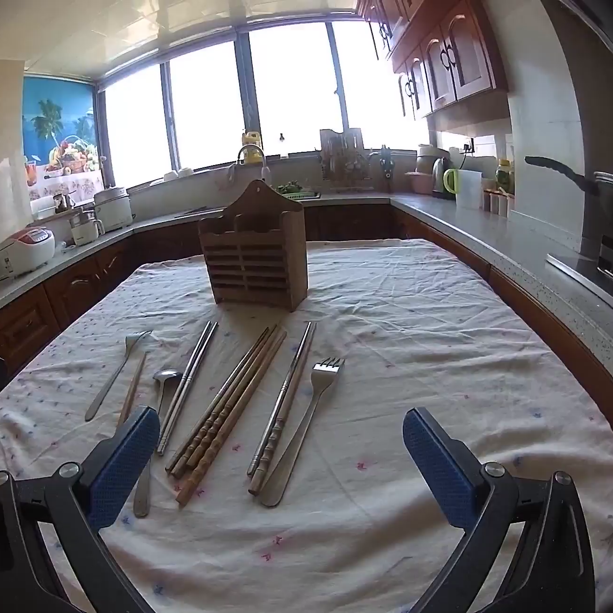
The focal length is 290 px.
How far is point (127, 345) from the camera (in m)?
0.360
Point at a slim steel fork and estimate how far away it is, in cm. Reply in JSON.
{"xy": [119, 373], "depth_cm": 31.8}
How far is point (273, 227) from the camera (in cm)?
42.1
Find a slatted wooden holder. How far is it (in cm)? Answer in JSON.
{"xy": [256, 264], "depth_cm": 40.1}
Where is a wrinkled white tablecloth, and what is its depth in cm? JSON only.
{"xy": [440, 330], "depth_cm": 31.6}
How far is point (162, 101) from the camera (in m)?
1.683
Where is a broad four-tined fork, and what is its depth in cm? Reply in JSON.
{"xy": [312, 410], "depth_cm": 23.9}
